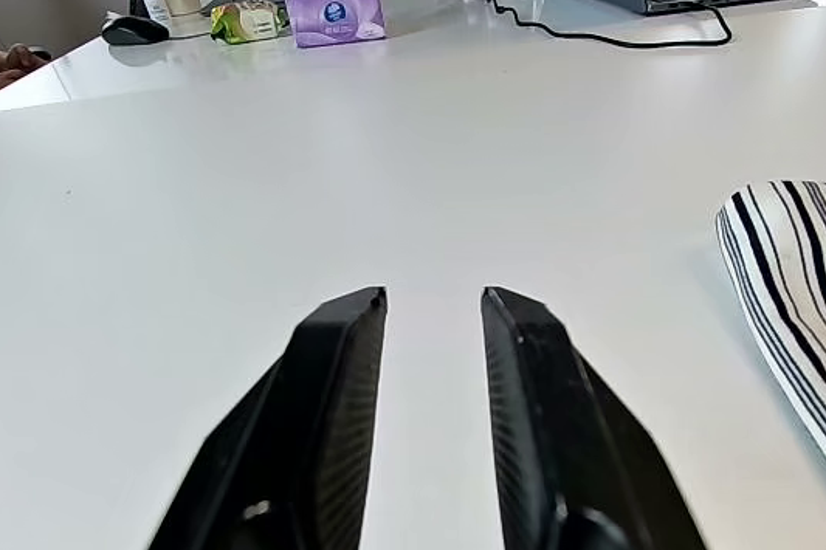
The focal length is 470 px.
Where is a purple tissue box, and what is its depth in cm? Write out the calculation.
Pixel: (337, 13)
Edges: (290, 17), (380, 7)
Apparent size = √((380 - 290)² + (17 - 7)²) = 91 px
Actual size ≈ 11.5 cm
Distance from the camera = focal length · actual size / apparent size = 470 · 11.5 / 91 = 59.4 cm
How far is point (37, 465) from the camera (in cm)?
16.8
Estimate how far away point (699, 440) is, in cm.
15.3
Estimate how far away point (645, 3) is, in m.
0.557
